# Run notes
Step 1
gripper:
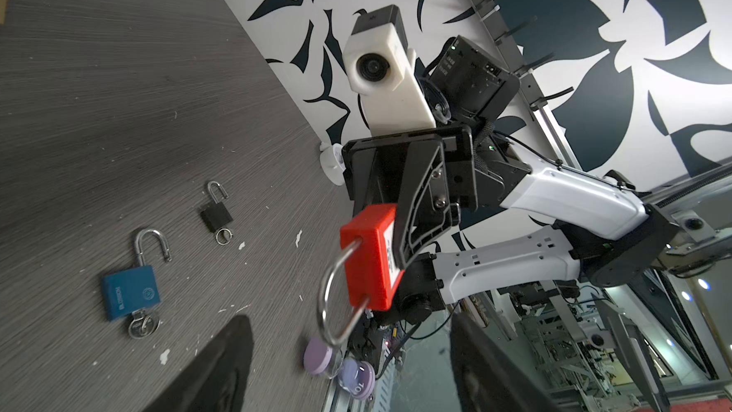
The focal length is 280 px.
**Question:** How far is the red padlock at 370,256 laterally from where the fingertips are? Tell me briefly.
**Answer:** About 1.2cm right, I think.

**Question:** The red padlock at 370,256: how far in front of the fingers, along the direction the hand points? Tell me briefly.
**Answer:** 3.7cm ahead.

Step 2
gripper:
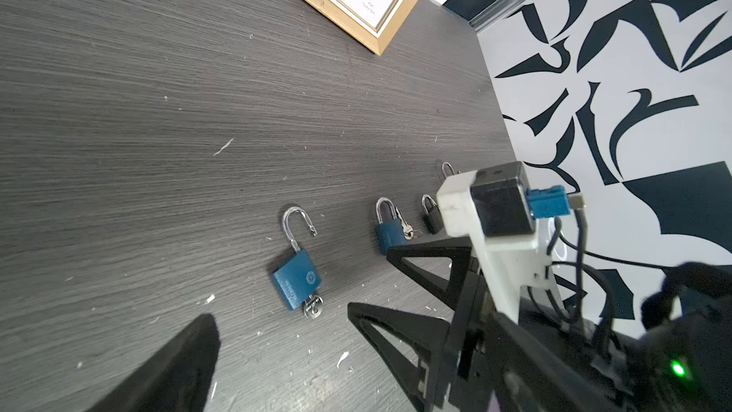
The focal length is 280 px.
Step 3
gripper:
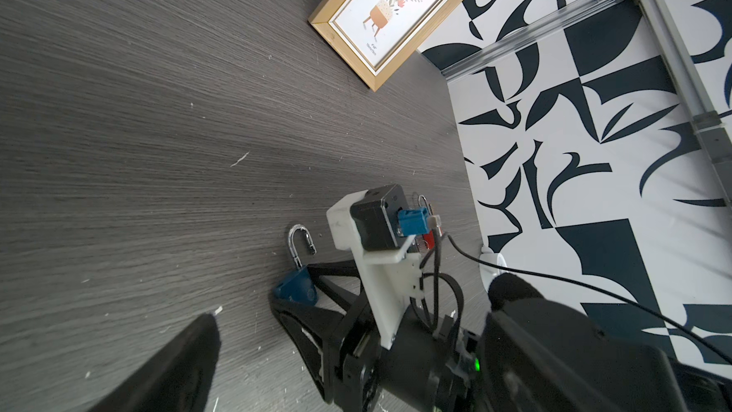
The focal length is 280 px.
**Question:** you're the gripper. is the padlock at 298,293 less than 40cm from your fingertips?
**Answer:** Yes.

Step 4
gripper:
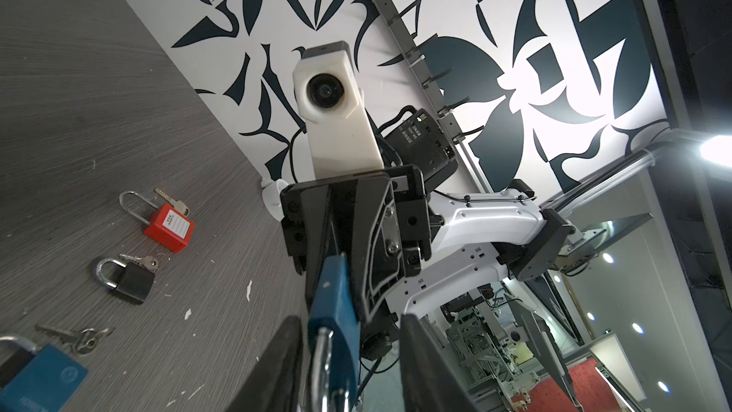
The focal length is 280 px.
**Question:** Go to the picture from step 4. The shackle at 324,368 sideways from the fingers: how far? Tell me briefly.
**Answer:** Best guess: 0.6cm left.

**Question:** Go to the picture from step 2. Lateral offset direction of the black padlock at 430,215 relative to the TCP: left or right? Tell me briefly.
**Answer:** Right, as far as I can tell.

